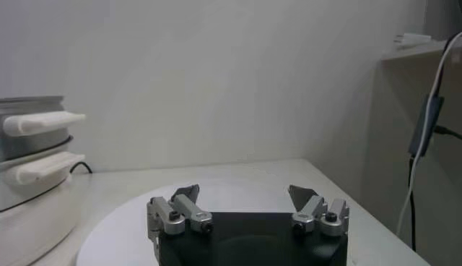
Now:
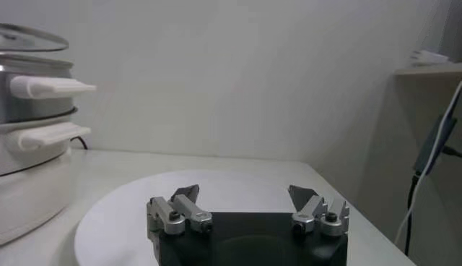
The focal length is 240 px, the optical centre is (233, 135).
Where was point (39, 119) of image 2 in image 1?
[34, 153]
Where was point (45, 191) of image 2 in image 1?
[49, 218]
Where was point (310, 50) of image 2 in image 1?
[293, 48]
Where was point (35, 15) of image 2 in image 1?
[29, 53]
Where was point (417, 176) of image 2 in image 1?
[413, 158]
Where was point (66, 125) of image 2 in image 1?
[61, 155]
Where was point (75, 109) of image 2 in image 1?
[71, 138]
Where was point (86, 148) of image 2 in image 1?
[90, 172]
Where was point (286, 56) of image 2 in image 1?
[270, 58]
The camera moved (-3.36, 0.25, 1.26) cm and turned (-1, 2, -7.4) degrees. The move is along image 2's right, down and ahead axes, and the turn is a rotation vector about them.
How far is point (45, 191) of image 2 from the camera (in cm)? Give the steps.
Same point in image 1: (49, 218)
Lens distortion: small
Without the rotation = (49, 218) rotated by (1, -2, 7.4) degrees = (27, 190)
Shift in x = 27 - 45 = -18 px
Pixels from centre = 27 - 233 = -206 px
Depth = (focal length × move right - pixels from centre × move ahead) / shift = (240 × (-3.36) - (-206) × 1.26) / (-18) = (-806.4 - (-259.56)) / (-18) = -546.84 / (-18) = 30.4 cm
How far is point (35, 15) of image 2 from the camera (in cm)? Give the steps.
Same point in image 1: (29, 53)
Lens distortion: small
Without the rotation = (29, 53) rotated by (1, -2, 7.4) degrees = (26, 19)
Shift in x = 26 - 35 = -9 px, too small to triangulate
Depth by eye ≈ 57.5 cm
